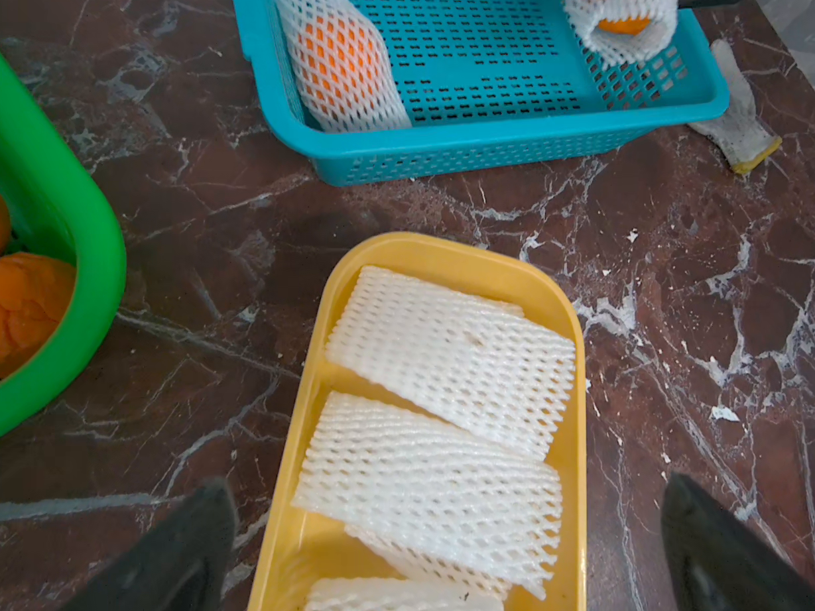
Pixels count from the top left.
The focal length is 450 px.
In the camera's picture, would you move the gripper up or down to point at the green basket near (x=18, y=127)?
A. up B. down
A. up
How much do the fingers need to go left or right to get in line with the green basket near (x=18, y=127)?
A. 19.1 centimetres right B. 19.1 centimetres left
B. 19.1 centimetres left
Side offset from my fingertips to the yellow tray near (x=307, y=404)?
A. 6.9 centimetres right B. 6.9 centimetres left
B. 6.9 centimetres left
Distance from the jaw tips to the yellow tray near (x=307, y=404) along the approach axis?
A. 10.6 centimetres B. 18.0 centimetres
A. 10.6 centimetres
